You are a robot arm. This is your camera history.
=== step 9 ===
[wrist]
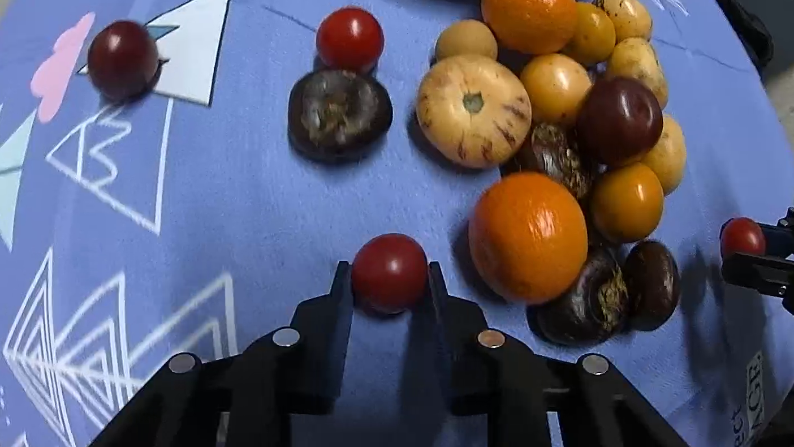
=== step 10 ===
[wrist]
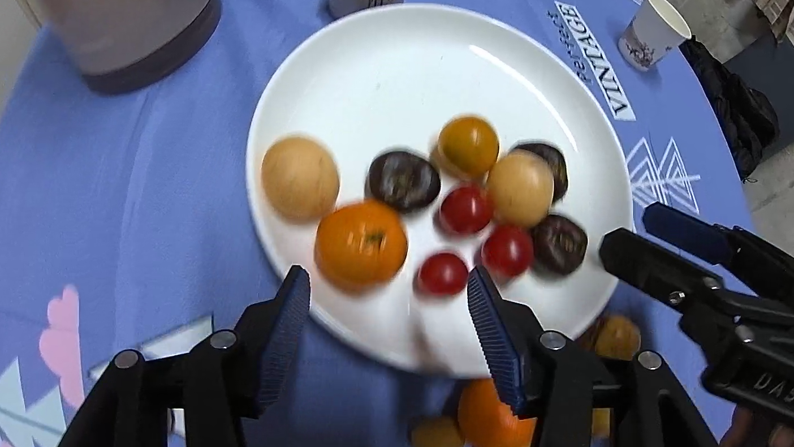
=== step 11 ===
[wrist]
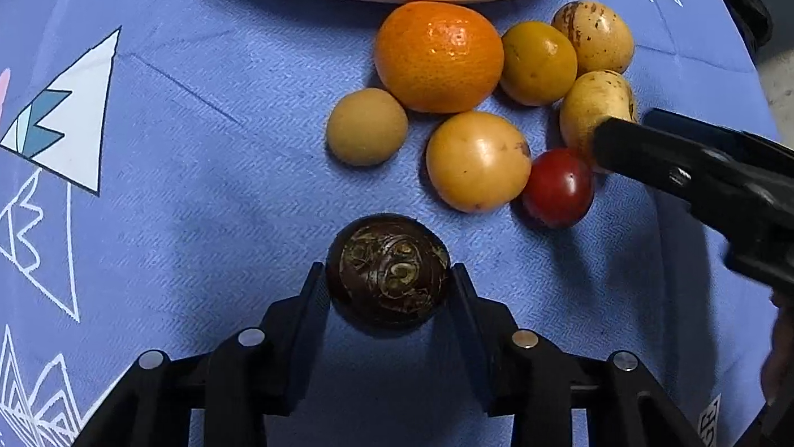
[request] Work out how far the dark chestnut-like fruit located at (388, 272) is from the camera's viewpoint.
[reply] ~10.8 centimetres.
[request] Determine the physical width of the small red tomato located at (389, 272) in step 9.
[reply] ~2.6 centimetres.
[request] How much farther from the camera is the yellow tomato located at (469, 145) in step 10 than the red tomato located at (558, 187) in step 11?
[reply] 7.7 centimetres.
